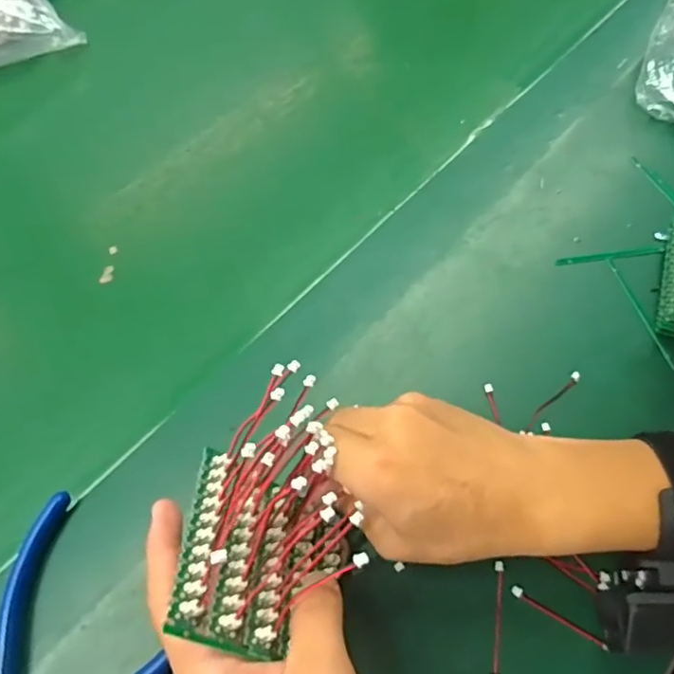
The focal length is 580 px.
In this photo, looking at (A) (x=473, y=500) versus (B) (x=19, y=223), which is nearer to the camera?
(A) (x=473, y=500)

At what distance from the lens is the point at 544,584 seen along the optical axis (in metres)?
0.301

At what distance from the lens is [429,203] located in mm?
418

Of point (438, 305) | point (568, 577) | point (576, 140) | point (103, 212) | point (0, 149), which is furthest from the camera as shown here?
point (103, 212)

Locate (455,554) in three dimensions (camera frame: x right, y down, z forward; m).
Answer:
(0.056, 0.097, 0.258)

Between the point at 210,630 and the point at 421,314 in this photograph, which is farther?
the point at 421,314

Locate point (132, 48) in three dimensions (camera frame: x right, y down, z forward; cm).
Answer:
(-19.5, -29.2, 63.7)

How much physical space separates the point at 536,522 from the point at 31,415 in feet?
1.816

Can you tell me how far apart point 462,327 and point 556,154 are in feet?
0.548

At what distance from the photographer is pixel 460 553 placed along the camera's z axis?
25.7 centimetres

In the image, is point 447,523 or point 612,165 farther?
point 612,165

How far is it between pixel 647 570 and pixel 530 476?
0.081 meters

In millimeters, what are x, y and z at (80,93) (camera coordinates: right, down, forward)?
(-232, -232, 609)

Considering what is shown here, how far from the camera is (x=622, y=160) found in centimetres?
40.5

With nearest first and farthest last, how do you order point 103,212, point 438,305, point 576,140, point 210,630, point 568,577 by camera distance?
point 210,630
point 568,577
point 438,305
point 576,140
point 103,212

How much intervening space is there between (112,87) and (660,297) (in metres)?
0.558

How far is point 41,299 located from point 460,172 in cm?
43.7

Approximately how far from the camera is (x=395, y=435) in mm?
251

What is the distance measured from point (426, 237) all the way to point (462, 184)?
0.198 ft

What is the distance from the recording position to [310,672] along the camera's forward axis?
0.231 metres

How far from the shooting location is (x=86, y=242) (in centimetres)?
65.4

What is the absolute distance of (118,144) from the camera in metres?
0.649

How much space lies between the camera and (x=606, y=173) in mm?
400
